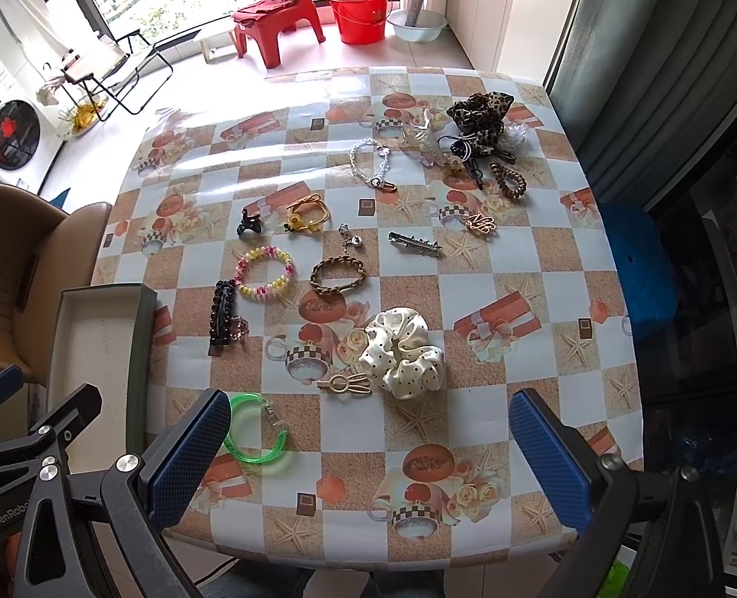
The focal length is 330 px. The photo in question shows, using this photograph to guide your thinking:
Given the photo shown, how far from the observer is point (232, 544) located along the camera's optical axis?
26.9 cm

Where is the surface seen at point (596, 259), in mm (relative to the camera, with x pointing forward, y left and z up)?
(358, -301, 52)

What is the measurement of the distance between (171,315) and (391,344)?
10.94 inches

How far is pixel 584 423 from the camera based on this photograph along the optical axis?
295mm

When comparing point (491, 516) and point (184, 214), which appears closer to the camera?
point (491, 516)

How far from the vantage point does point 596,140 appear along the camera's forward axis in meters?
0.45

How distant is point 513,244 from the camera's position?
0.37 m

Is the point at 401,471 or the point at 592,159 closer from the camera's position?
the point at 401,471

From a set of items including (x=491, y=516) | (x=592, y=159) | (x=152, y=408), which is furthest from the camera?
(x=592, y=159)

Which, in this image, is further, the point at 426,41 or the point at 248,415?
the point at 426,41

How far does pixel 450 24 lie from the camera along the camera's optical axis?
129.6 centimetres

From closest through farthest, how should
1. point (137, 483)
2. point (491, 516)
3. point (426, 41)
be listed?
point (137, 483) → point (491, 516) → point (426, 41)

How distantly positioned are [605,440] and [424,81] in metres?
0.59

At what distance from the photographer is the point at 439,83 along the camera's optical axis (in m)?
0.46

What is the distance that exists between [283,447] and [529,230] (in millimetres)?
384

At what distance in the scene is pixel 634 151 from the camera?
0.44 meters

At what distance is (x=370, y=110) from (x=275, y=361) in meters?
0.38

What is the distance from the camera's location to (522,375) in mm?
322

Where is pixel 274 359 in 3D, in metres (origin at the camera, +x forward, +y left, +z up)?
(0.341, 0.101, -0.065)

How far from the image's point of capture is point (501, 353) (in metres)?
0.33

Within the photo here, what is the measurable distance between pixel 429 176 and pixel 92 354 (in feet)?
1.75

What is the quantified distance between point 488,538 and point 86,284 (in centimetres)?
85.0

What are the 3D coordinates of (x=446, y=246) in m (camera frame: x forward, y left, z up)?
(0.373, -0.090, 0.061)
